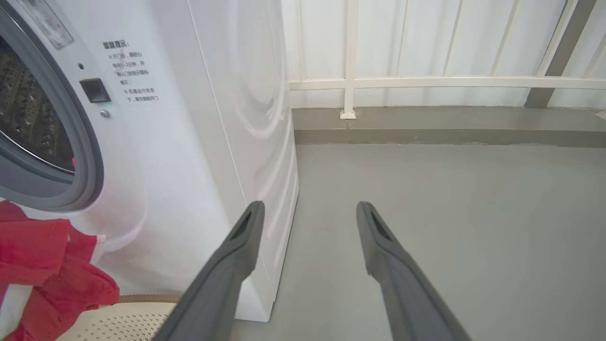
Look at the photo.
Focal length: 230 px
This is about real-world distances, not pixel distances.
Measured point to point, pixel (443, 93) and pixel (492, 223) are 26.7 in apart.
Depth-wise, pixel (443, 93) exceeds pixel (127, 103) by 33.3 in.
When pixel (157, 125) and pixel (492, 223) are compared by camera distance, the farther is pixel (492, 223).
In camera coordinates, pixel (431, 149) has a depth of 34.7 in.
